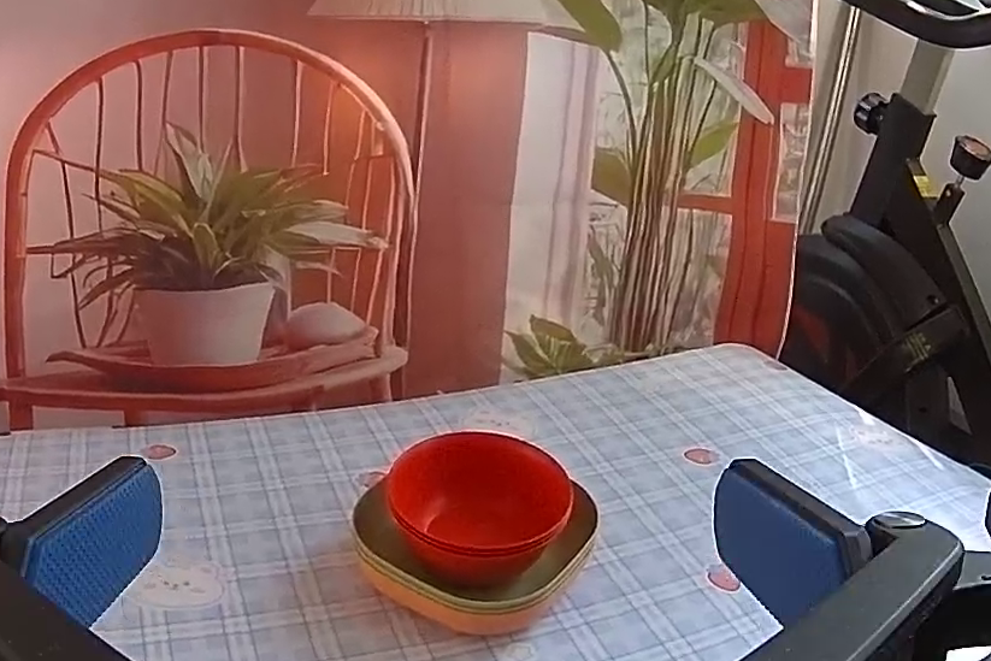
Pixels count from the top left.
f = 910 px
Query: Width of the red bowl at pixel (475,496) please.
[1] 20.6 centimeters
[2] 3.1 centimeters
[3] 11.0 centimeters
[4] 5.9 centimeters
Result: 3
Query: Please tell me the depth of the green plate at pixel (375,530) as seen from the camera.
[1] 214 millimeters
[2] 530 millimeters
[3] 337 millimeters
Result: 2
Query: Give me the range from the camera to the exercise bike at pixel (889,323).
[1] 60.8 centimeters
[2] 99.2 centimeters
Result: 2
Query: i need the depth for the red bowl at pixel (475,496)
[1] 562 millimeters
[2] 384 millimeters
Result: 1
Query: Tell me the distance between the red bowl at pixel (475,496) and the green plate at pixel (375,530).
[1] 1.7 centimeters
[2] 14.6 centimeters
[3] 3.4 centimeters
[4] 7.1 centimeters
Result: 4
